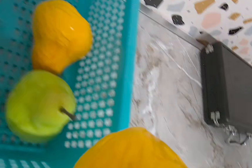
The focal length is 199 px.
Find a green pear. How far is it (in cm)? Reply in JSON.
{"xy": [38, 106], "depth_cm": 18.8}
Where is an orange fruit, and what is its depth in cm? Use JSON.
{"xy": [59, 37], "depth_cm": 23.1}
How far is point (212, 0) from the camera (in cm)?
46.3
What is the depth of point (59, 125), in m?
0.195
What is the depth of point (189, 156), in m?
0.435
